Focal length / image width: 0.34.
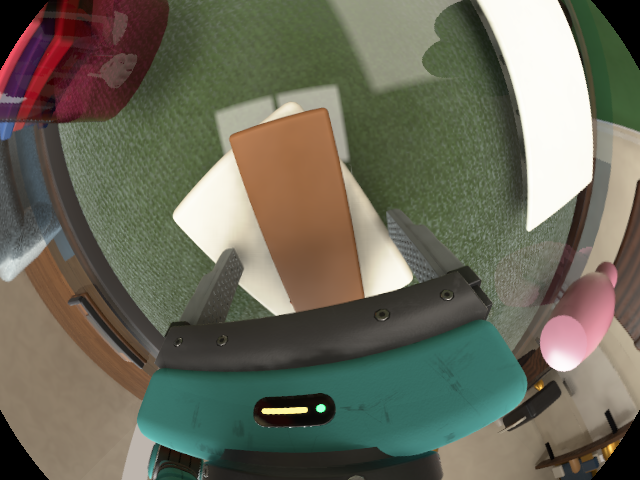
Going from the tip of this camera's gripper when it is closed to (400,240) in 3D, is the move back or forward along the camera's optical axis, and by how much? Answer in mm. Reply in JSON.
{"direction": "back", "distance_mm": 27}

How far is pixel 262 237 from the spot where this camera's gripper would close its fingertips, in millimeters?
36

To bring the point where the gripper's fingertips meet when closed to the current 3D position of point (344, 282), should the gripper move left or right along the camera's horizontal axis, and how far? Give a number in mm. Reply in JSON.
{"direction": "right", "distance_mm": 25}

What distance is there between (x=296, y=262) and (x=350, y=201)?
56mm

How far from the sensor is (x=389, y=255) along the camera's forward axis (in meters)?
0.168

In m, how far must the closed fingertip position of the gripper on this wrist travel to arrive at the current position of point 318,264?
0.017

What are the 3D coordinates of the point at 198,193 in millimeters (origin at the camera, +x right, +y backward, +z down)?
(-86, -136, -33)

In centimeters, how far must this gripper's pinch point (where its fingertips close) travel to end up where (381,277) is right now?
7.1

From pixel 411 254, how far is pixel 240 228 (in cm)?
11.6

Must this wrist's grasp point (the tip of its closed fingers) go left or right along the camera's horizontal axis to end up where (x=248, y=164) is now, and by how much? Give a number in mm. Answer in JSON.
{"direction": "left", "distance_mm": 35}

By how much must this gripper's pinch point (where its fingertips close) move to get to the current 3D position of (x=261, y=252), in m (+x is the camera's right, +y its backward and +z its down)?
(-0.038, -0.009, 0.009)

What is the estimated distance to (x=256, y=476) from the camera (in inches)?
0.78

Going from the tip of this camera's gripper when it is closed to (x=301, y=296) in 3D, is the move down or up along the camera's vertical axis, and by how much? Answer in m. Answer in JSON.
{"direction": "down", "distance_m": 0.043}

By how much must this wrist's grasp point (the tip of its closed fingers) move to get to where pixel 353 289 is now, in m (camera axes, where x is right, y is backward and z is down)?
(0.033, -0.014, 0.038)

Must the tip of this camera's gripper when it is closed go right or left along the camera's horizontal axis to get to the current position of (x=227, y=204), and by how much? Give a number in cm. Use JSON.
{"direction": "left", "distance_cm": 5.8}

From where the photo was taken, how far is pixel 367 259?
16.9cm

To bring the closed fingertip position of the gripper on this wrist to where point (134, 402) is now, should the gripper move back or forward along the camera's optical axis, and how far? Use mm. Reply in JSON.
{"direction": "forward", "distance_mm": 2439}

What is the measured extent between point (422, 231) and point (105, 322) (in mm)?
454

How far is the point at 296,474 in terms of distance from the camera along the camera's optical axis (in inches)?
0.81

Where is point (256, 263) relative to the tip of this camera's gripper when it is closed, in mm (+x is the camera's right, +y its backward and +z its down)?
(-43, -13, 18)
